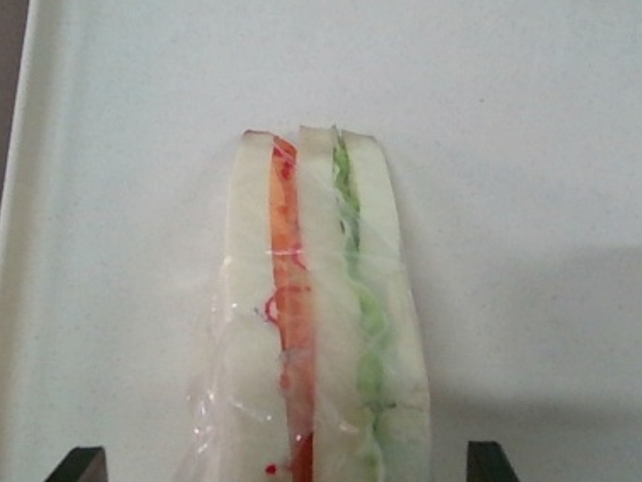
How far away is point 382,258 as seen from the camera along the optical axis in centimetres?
17.9

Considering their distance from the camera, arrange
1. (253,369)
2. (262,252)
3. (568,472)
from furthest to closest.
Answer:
(568,472), (262,252), (253,369)

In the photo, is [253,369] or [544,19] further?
[544,19]

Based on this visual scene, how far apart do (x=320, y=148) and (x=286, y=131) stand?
0.069ft

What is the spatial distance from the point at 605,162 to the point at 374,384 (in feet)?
0.409

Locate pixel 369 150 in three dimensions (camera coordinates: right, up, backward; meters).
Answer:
(0.016, 0.030, -0.213)

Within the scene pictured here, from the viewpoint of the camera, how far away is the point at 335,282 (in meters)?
0.166

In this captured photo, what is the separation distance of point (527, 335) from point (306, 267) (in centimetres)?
9.0

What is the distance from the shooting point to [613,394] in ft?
0.704

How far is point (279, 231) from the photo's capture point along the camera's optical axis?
17.7 cm

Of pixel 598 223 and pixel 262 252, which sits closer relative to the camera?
pixel 262 252

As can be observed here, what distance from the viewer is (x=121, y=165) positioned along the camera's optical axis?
22.9 centimetres

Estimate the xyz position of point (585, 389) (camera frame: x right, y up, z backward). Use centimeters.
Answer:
(8.6, -4.9, -21.5)

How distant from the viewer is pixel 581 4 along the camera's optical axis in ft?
0.725

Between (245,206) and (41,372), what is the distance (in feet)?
0.333

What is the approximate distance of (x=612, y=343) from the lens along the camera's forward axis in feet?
0.707

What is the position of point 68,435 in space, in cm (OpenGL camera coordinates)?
(-8.6, -6.6, -22.7)

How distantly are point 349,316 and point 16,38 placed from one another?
0.551ft

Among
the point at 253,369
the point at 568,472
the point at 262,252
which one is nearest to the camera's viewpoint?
the point at 253,369

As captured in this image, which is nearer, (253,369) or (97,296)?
(253,369)

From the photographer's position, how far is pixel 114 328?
22.7cm

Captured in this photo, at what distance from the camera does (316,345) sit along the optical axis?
149 mm
